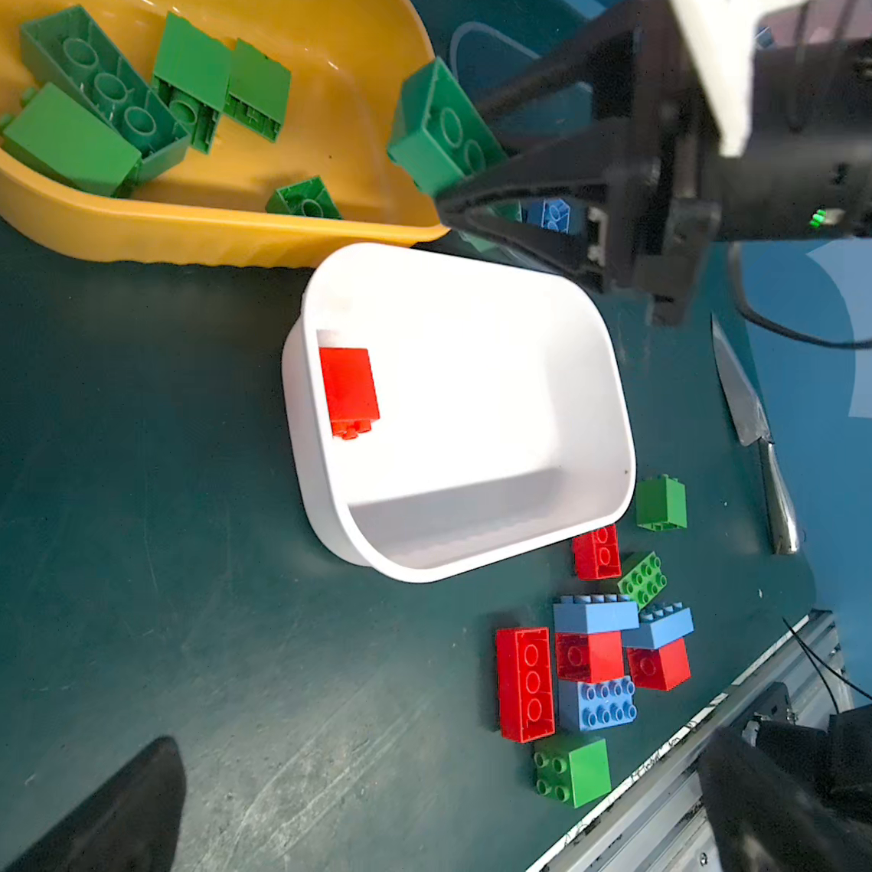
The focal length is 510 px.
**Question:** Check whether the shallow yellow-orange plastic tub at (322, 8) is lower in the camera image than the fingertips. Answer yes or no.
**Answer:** no

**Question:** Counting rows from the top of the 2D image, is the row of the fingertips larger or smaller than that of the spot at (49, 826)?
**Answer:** smaller

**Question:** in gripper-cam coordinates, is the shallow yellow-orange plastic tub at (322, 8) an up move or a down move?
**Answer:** up

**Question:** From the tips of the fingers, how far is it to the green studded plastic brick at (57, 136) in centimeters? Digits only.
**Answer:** 26.0

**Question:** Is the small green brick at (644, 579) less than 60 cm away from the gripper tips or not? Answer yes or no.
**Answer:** yes

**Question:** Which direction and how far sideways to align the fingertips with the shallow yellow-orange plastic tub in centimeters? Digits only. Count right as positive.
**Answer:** -6.5

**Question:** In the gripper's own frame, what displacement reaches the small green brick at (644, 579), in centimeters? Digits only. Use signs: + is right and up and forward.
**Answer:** (17.3, -19.1, 27.9)

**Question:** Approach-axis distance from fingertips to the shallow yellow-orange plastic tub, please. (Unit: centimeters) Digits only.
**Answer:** 31.4

